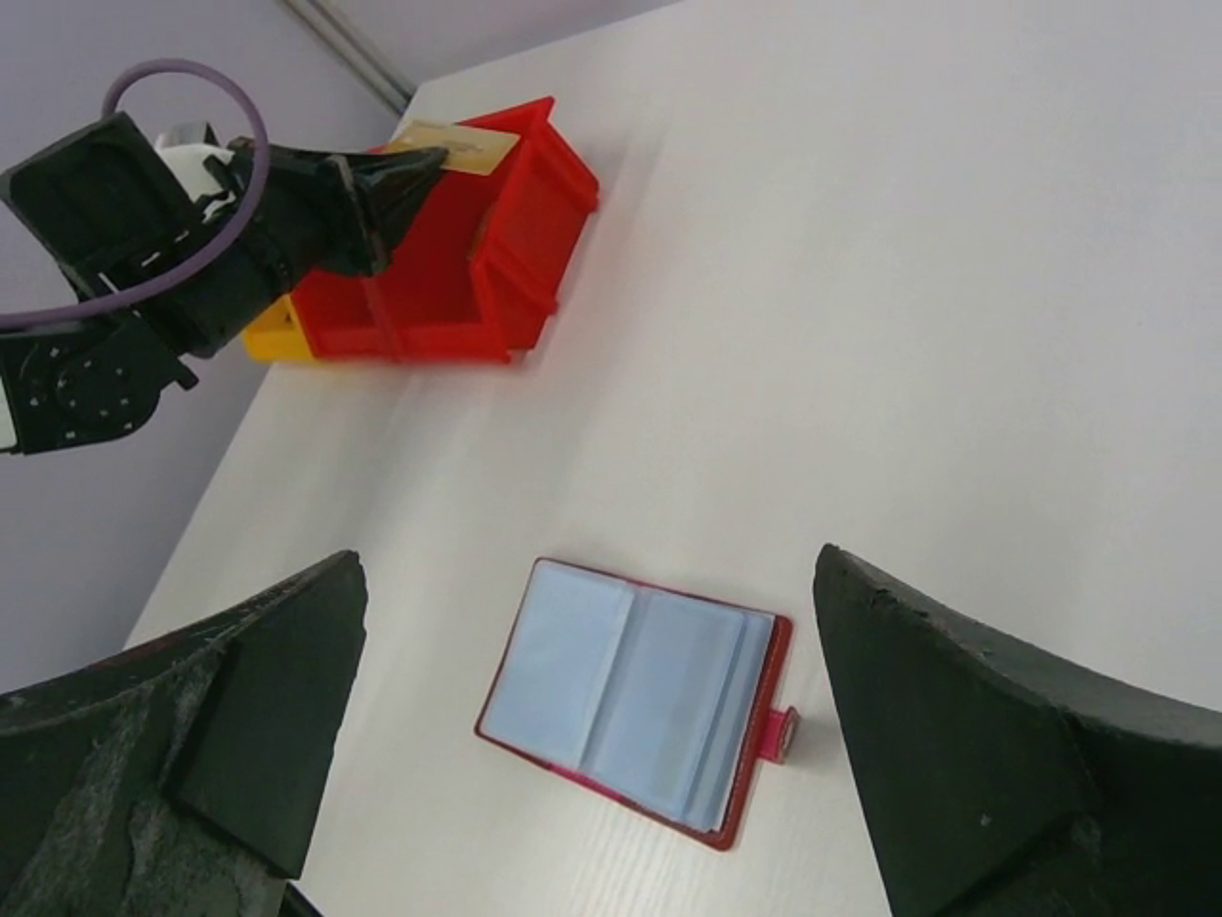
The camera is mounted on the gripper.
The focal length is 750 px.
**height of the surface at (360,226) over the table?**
Relative to the table, the height of the surface at (360,226) is 13.7 cm.

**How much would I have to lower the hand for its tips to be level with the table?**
To bring its tips level with the table, the hand must descend 20.9 cm.

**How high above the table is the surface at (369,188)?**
Measured up from the table, the surface at (369,188) is at 14.5 cm.

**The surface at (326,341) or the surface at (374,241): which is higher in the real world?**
Of the surface at (326,341) and the surface at (374,241), the surface at (374,241) is higher.

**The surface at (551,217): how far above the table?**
Measured up from the table, the surface at (551,217) is at 3.6 cm.

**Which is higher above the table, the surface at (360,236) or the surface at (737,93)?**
The one that's higher is the surface at (360,236).

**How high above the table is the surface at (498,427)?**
Relative to the table, the height of the surface at (498,427) is 0.0 cm.

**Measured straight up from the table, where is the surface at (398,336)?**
Measured up from the table, the surface at (398,336) is at 4.4 cm.

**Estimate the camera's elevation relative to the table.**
The camera is 32.3 cm above the table.

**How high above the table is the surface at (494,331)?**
The surface at (494,331) is 4.3 cm above the table.

